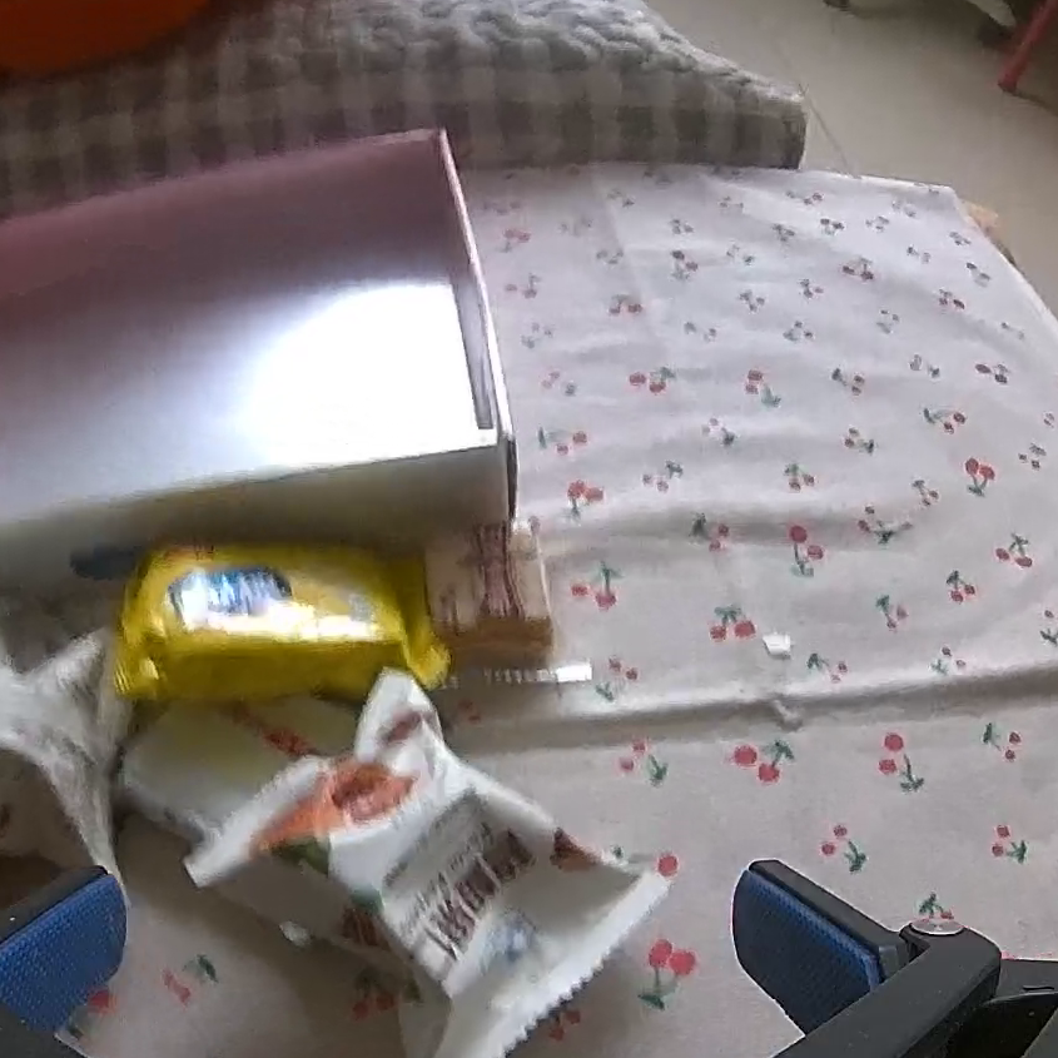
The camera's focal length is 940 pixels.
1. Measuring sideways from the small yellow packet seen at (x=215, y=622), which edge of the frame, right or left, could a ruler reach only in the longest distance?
right
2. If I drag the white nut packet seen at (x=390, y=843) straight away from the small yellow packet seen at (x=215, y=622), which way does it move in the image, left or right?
right
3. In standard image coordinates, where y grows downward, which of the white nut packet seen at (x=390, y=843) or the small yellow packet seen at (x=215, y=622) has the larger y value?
the white nut packet
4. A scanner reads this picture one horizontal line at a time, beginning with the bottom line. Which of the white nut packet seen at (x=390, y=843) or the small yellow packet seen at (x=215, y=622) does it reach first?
the white nut packet
